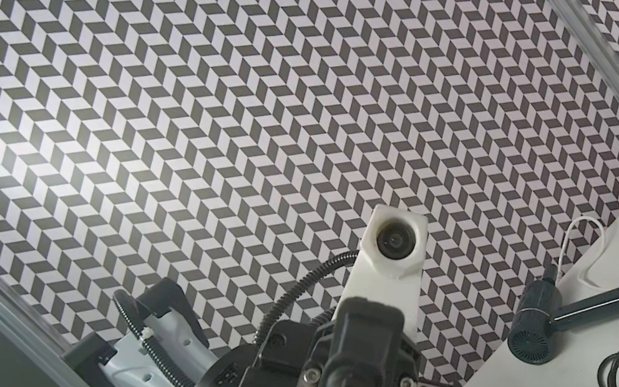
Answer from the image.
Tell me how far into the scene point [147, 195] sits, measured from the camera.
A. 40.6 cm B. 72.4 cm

B.

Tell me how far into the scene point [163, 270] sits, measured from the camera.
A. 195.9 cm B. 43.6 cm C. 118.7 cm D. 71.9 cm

D.

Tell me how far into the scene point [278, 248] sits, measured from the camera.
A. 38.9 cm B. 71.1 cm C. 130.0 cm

B.

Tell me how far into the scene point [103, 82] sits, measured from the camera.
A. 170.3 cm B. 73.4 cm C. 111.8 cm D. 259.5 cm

B.

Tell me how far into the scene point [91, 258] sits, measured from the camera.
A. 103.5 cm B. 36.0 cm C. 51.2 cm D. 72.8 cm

D.

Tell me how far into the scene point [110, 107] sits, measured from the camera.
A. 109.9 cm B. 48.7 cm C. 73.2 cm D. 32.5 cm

C.

